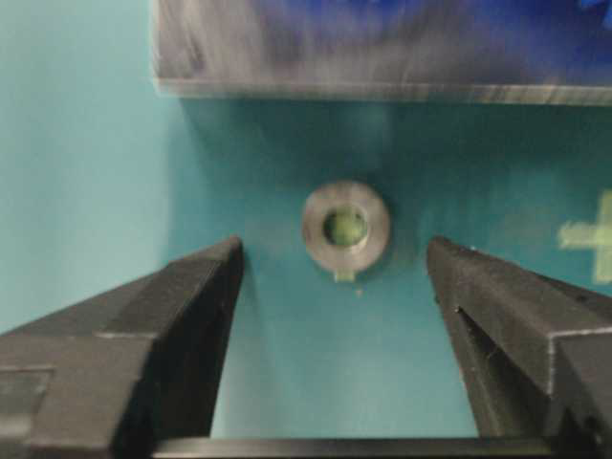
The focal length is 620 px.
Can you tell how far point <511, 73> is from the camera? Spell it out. Fourteen centimetres
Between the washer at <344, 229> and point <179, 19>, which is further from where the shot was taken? The washer at <344, 229>
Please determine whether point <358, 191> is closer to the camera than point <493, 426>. Nope
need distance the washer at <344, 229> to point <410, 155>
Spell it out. Three centimetres
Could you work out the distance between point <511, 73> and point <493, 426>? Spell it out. Eight centimetres
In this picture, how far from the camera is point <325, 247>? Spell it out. Seventeen centimetres
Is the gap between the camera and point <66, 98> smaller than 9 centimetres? Nope
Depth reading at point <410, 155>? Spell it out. Seventeen centimetres
